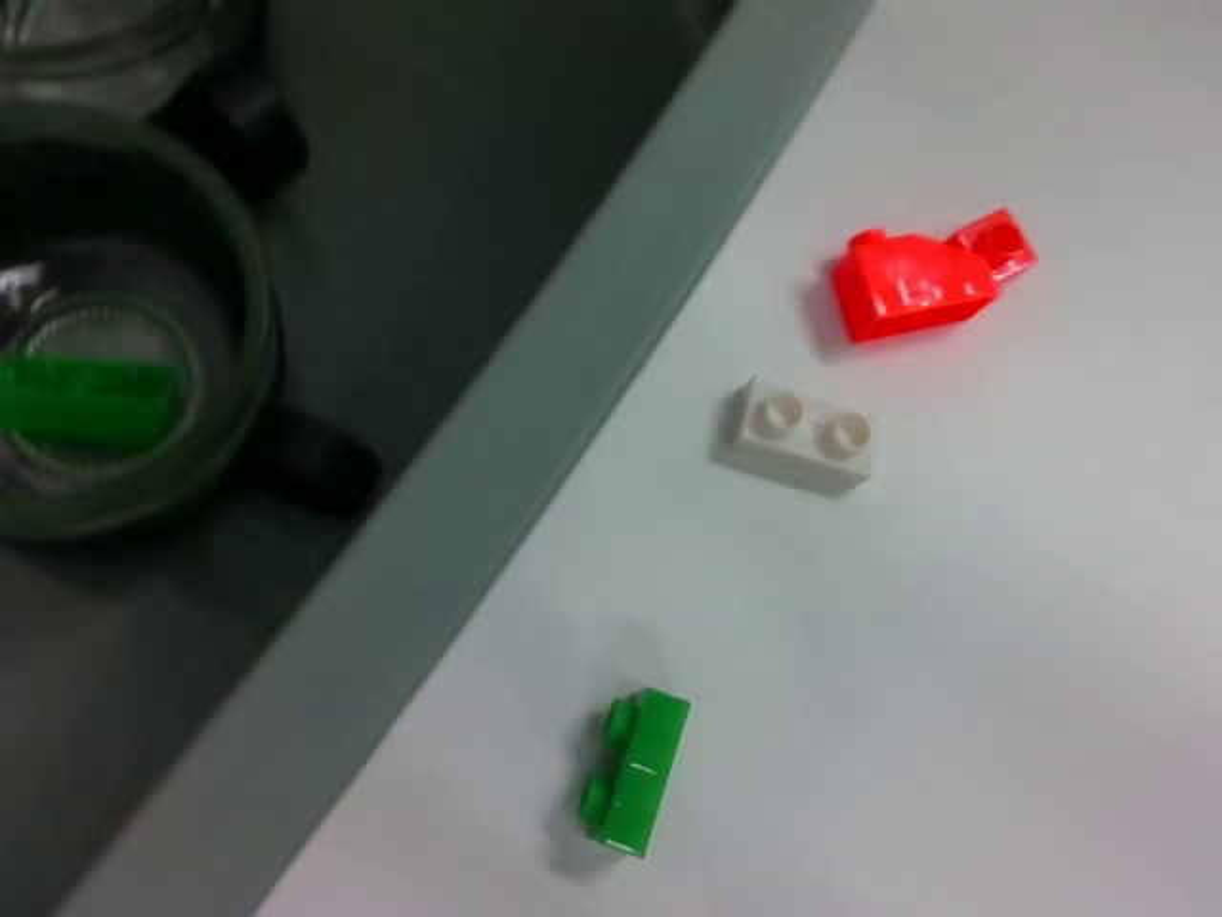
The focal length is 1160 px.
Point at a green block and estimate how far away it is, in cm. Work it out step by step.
Location: (634, 768)
Endpoints: (607, 846), (655, 689)
Span in the image = sqrt((655 - 607)^2 + (846 - 689)^2) = 164 px
Actual span ≈ 3.1 cm
Distance = focal length * actual span / span in the image = 1160 * 3.1 / 164 = 21.9 cm
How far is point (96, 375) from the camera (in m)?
0.22
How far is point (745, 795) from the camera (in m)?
0.25
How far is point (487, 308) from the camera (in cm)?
25.9
